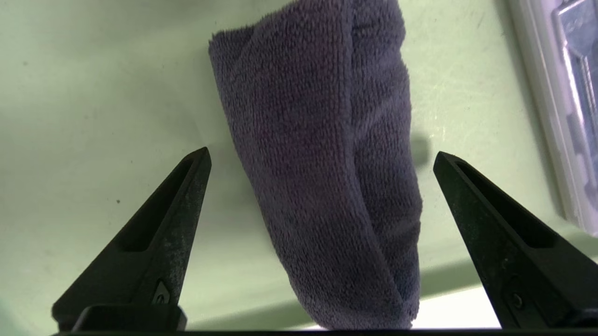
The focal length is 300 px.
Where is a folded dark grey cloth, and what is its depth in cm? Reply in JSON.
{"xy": [327, 186], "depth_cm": 8.5}
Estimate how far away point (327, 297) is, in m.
0.105
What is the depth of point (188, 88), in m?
0.121
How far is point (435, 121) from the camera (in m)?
0.128
